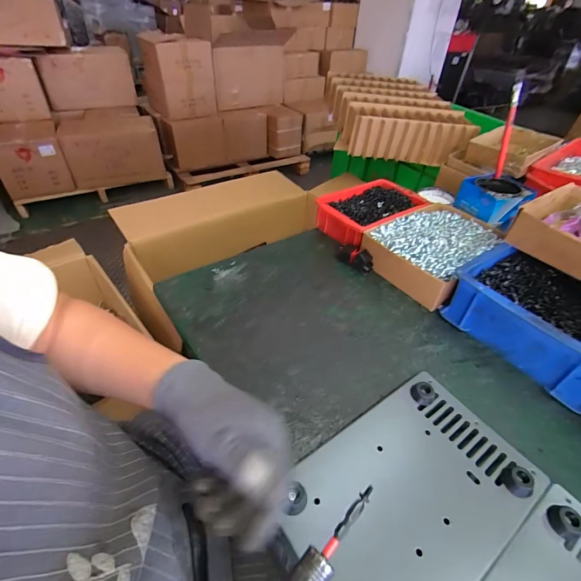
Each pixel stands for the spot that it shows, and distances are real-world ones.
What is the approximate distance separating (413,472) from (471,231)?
433 millimetres

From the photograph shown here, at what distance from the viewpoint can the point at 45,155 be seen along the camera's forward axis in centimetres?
185.8

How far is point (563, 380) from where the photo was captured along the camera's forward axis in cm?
38.3

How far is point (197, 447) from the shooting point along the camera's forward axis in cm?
23.7

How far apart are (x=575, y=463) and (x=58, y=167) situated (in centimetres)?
240.7

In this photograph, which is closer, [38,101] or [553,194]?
[553,194]

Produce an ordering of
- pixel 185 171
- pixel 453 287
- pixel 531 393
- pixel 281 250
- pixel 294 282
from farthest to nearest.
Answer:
pixel 185 171 > pixel 281 250 > pixel 294 282 > pixel 453 287 > pixel 531 393

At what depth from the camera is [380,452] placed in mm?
326

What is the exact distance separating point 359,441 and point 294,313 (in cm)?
19.3

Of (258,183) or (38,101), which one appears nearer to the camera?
(258,183)

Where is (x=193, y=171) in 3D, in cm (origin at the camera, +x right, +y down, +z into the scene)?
(-68.1, -82.8, 232.9)

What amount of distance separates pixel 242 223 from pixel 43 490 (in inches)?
30.68

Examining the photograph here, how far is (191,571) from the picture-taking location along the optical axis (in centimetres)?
31.5

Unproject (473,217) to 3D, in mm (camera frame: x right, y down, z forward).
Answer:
(331, -131, 602)

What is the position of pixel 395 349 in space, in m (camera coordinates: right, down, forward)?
(0.139, 0.078, 0.441)

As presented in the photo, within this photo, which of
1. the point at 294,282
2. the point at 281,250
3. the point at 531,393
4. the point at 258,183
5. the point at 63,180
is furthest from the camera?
the point at 63,180

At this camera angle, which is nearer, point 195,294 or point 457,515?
point 457,515

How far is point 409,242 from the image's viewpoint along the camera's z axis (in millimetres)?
529

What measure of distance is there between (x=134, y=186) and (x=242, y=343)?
7.302 feet

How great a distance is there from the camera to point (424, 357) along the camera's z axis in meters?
0.44

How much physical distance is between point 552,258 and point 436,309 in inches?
6.42

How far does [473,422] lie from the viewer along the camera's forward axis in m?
0.35

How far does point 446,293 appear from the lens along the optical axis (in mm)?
480
